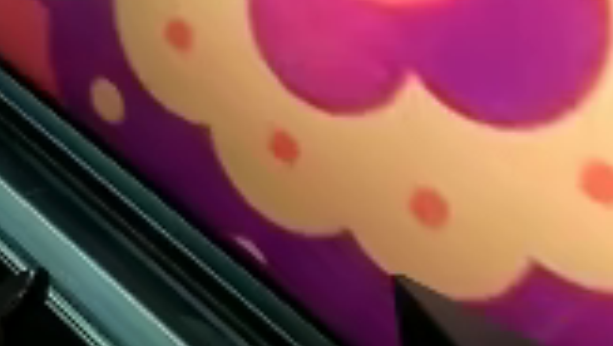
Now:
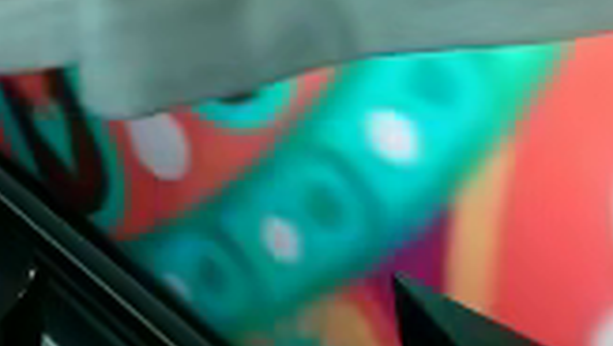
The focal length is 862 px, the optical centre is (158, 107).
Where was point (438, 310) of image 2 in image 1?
on the gripper
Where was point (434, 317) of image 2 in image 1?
on the gripper
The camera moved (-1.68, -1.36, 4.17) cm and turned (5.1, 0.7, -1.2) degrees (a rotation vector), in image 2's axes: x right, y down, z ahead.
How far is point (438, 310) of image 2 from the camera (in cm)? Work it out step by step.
Same point in image 1: it moves with the camera, so can't triangulate
Depth ≈ 16.8 cm
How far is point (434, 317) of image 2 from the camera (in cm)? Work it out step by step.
Same point in image 1: it moves with the camera, so can't triangulate
Depth ≈ 16.6 cm
